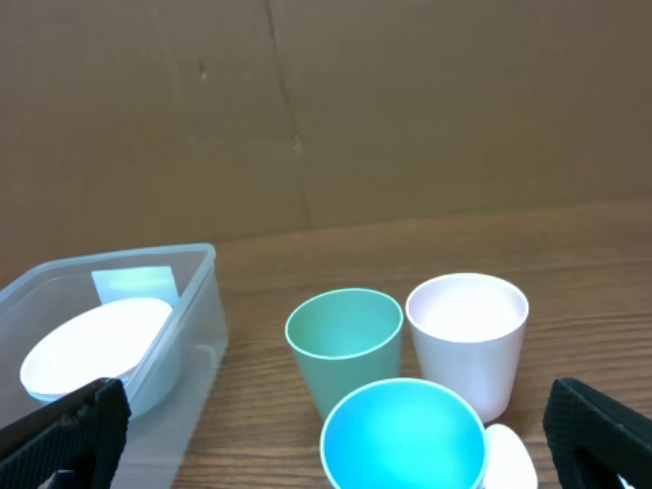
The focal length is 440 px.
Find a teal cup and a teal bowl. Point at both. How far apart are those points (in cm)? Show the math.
Teal cup: pixel (344, 325), depth ≈ 33.1 cm
Teal bowl: pixel (402, 440), depth ≈ 24.2 cm
Difference across the image ≈ 5.6 cm
Depth difference = 33.1 − 24.2 = 8.9 cm
Straight-line distance = √(difference across the image² + depth difference²) = √(5.6² + 8.9²) = 10.5 cm
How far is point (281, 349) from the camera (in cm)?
40.8
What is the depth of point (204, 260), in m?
0.370
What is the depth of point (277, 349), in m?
0.409
